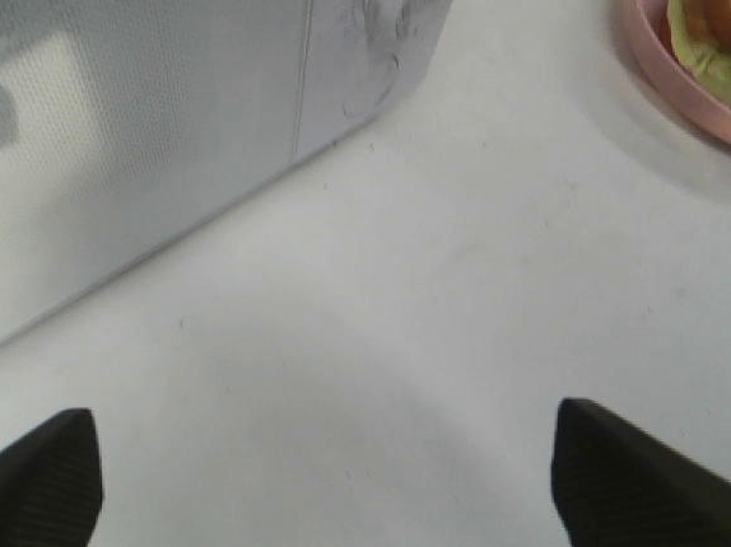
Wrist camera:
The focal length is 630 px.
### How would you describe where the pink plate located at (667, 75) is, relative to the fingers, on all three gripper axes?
right: 9.0 inches / up: 1.9 inches / forward: 12.9 inches

